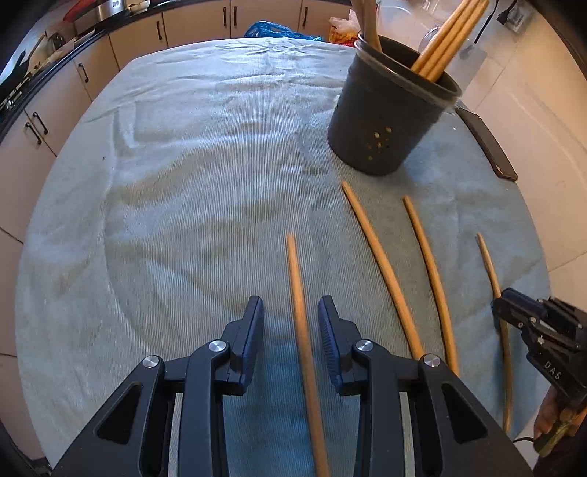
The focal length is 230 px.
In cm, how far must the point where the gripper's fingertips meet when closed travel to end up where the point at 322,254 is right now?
3.8

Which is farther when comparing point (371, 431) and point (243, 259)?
point (243, 259)

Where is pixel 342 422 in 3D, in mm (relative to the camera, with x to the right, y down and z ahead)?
(32, 110, 105)

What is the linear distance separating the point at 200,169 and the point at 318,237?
0.10 metres

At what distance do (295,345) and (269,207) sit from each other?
91 mm

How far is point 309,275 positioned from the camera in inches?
5.47

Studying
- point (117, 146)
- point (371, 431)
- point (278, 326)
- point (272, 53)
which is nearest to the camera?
point (371, 431)

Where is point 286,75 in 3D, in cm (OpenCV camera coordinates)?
(-0.7, -21.8, 23.1)

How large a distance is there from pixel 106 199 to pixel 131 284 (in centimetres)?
8.3

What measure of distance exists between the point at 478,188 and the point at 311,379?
0.28 meters

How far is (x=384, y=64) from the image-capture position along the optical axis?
9.2cm

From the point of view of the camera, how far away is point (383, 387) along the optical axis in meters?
0.06

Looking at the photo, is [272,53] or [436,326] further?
[272,53]

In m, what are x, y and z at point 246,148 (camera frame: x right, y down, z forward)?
(-0.037, -0.079, 0.172)

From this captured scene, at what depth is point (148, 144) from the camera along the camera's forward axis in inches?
6.50

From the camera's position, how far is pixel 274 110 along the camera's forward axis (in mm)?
196

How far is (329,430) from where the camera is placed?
0.10m

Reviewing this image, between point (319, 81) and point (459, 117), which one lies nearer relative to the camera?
point (319, 81)

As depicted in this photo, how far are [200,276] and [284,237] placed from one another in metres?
0.06

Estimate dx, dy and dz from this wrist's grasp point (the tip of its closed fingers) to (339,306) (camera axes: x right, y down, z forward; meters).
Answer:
(0.030, 0.003, 0.004)

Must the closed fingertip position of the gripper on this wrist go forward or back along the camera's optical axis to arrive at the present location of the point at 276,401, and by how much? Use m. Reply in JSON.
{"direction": "back", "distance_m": 0.022}

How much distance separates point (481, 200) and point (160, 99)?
401 millimetres

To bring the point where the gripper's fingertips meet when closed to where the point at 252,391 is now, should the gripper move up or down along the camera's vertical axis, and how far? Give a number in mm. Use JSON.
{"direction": "down", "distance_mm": 50}

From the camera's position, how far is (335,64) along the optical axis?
0.864 feet

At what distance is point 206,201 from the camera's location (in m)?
0.15

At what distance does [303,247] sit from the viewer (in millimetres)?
146

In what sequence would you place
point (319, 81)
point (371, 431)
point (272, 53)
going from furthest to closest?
point (272, 53) → point (319, 81) → point (371, 431)
